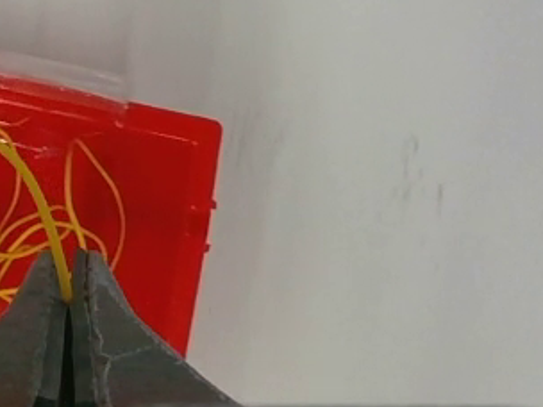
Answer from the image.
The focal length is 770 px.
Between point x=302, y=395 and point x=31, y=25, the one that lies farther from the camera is point x=302, y=395.
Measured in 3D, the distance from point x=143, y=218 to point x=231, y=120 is 9.4 cm.
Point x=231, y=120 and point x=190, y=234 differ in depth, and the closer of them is point x=190, y=234.
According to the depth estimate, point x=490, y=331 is 42.3 cm from the camera.
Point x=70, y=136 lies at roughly 24.6 cm from the camera.
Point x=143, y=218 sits 26.6 cm from the camera.
